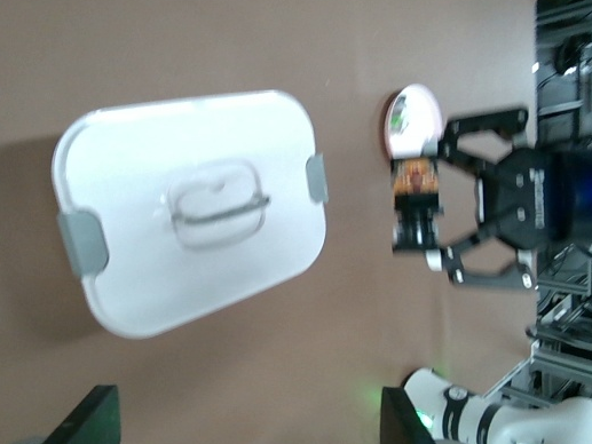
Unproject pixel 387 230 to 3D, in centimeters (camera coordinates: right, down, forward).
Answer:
(19.2, 1.9, 94.7)

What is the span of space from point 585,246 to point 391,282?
2.129 feet

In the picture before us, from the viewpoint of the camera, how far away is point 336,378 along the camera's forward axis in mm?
879

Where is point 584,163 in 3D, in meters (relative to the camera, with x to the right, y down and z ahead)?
(0.202, -0.041, 0.320)

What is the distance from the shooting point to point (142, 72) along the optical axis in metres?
0.597

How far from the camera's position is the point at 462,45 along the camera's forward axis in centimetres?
107.5

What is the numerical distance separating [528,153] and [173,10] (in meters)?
0.505

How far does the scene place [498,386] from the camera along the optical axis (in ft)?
4.414

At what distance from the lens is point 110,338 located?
0.589m

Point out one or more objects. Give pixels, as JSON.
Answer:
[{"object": "switch", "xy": [416, 199]}]

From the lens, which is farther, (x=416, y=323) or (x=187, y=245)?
(x=416, y=323)

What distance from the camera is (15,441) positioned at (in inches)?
20.37

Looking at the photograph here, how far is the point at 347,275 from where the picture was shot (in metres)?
0.878

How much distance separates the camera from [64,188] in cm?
40.9

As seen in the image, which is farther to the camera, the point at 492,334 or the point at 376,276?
the point at 492,334

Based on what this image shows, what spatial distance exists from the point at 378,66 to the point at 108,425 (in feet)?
2.864

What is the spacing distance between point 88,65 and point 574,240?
557 mm

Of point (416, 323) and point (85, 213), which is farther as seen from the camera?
point (416, 323)
